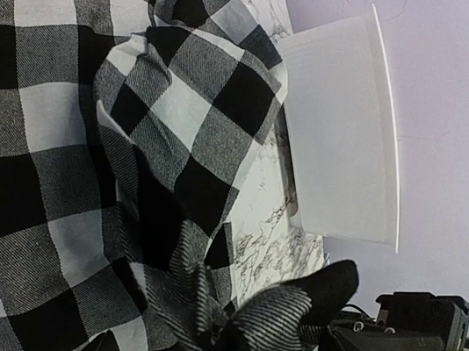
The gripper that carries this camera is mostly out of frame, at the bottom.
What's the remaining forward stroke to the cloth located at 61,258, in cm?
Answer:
To be level with the cloth located at 61,258, the gripper must still advance 5.5 centimeters.
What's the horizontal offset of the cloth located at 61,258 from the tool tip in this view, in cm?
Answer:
The lateral shift required before the jaws line up with the cloth located at 61,258 is 8.6 centimeters to the left.
